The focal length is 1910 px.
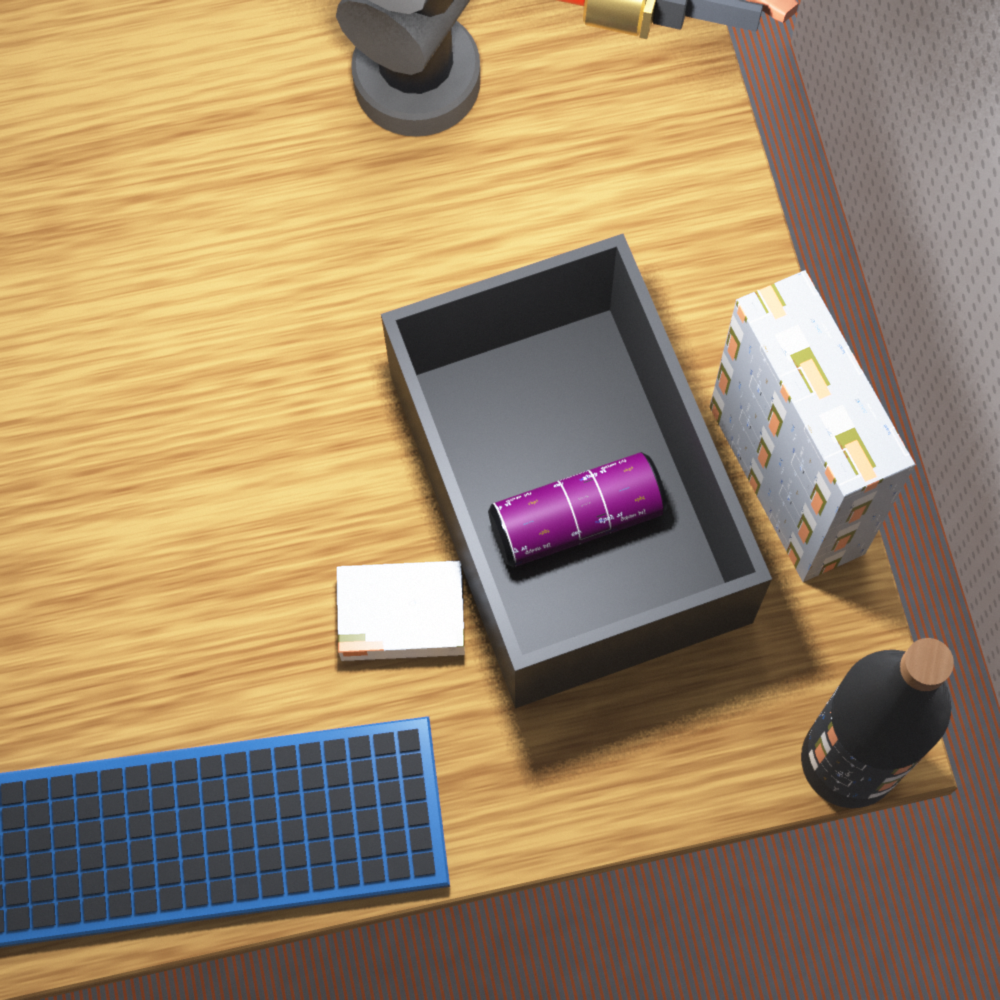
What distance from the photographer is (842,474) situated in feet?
4.373

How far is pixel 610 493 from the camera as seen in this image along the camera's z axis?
1.490 meters

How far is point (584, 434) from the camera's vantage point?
1.563m

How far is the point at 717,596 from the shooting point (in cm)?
139.5

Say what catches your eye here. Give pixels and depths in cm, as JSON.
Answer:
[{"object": "box", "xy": [400, 611], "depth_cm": 148.9}]

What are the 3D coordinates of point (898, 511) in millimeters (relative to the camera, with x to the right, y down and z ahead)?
(520, 15, 2497)

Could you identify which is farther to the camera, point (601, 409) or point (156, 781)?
point (601, 409)

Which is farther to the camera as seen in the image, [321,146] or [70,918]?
[321,146]

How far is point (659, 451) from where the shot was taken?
5.110 ft

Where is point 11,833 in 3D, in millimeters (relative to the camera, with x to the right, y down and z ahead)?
(-369, 252, 1445)

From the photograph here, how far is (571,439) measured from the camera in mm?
1562

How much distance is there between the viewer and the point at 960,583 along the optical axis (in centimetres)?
246.4

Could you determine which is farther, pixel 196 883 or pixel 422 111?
pixel 422 111

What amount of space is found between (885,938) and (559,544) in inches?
41.28

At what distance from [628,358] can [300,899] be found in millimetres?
512

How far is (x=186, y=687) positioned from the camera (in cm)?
149.9

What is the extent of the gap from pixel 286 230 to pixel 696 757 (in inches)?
22.19

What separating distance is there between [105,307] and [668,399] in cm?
48.4
